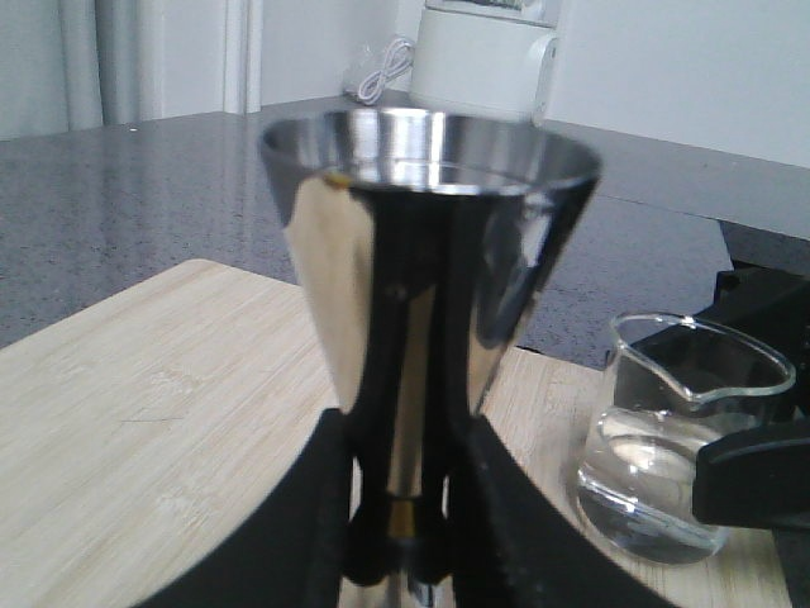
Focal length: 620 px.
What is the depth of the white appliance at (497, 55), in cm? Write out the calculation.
True span: about 20.5 cm
Edges: (416, 46), (552, 62)
Apparent span = sqrt((552 - 416)^2 + (62 - 46)^2) = 137 px
Distance = focal length * true span / apparent span = 620 * 20.5 / 137 = 92.8 cm
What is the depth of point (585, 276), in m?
0.457
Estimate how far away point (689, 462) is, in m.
0.174
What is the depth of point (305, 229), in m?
0.077
